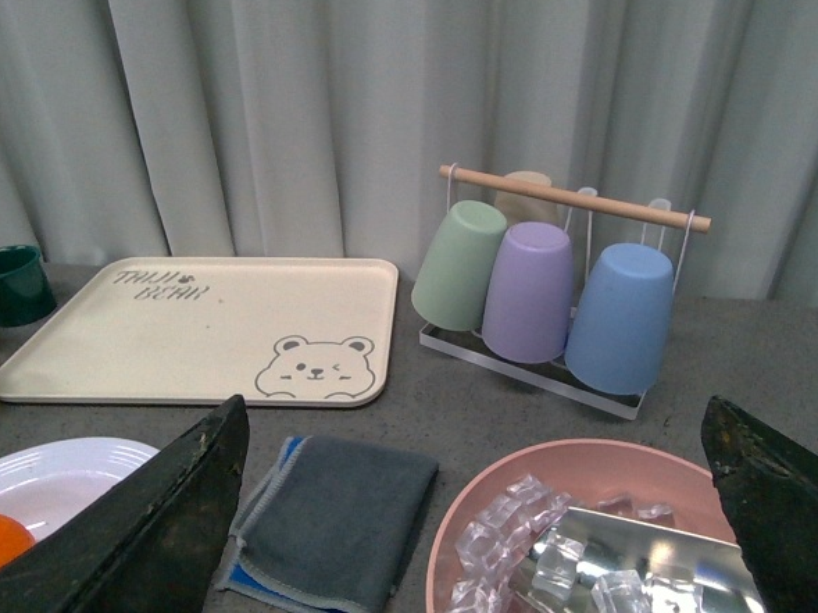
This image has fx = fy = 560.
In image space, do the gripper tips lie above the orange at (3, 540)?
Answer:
Yes.
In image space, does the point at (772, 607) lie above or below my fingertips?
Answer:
Below.
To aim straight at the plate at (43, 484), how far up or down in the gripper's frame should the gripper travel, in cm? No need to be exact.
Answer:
Down: 26 centimetres.
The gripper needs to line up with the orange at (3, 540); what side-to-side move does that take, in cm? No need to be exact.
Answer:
Left: 26 centimetres.
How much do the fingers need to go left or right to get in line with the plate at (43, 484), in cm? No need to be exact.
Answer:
Left: 28 centimetres.
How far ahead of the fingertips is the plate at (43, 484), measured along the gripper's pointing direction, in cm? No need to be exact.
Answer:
20 centimetres.
